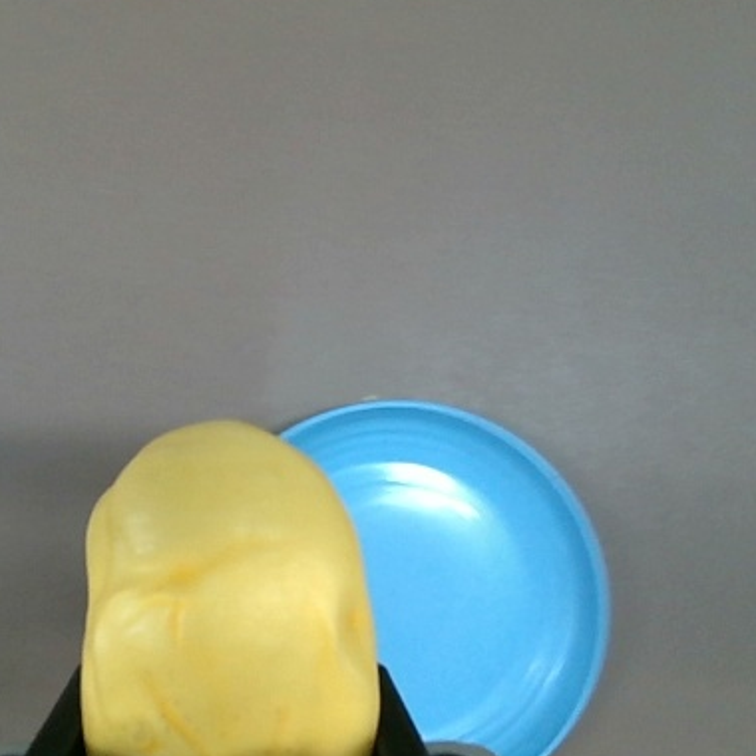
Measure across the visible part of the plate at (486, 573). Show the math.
Physical size ≈ 17.7 cm
Edge pixels: (402, 401), (554, 749)
Apparent size = √((554 − 402)² + (749 − 401)²) = 380 px
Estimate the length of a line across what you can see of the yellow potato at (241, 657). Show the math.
Physical size ≈ 4.7 cm
Edge pixels: (82, 657), (375, 657)
Apparent size = 375 − 82 = 293 px
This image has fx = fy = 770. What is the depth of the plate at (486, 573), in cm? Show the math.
Distance from the camera = focal length × physical size ÷ apparent size = 770 × 17.7 ÷ 380 = 35.9 cm
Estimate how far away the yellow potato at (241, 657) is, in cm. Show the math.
Distance from the camera = focal length × physical size ÷ apparent size = 770 × 4.7 ÷ 293 = 12.4 cm
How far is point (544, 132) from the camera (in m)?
0.381
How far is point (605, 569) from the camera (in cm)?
37.8
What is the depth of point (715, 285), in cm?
37.5
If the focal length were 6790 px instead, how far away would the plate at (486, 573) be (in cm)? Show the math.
Distance from the camera = focal length × physical size ÷ apparent size = 6790 × 17.7 ÷ 380 = 316.3 cm
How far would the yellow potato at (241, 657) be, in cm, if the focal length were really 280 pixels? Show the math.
Distance from the camera = focal length × physical size ÷ apparent size = 280 × 4.7 ÷ 293 = 4.5 cm
